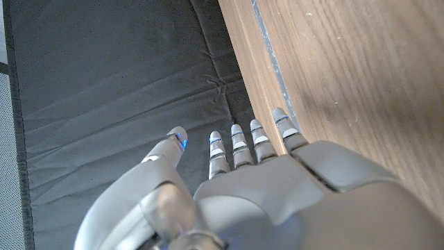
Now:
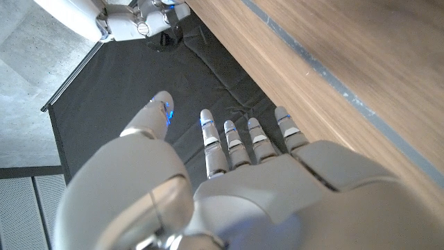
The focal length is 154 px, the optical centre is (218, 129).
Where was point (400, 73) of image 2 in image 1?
[310, 87]
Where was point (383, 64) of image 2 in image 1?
[304, 77]
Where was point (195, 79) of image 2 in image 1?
[183, 32]
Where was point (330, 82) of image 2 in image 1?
[279, 80]
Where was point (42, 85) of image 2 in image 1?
out of view
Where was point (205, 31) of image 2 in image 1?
out of view
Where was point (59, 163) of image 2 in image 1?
[4, 60]
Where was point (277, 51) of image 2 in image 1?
[254, 37]
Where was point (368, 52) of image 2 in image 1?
[299, 63]
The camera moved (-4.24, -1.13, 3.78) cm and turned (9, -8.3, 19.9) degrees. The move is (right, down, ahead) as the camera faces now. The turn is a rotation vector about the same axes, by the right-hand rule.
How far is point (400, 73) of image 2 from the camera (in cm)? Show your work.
In image 1: (310, 87)
Lens distortion: small, but non-square pixels can throw off triangulation
Depth by eye ≈ 13.3 cm
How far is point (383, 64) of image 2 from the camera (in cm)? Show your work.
In image 1: (304, 77)
Lens distortion: small, but non-square pixels can throw off triangulation
Depth by eye ≈ 14.0 cm
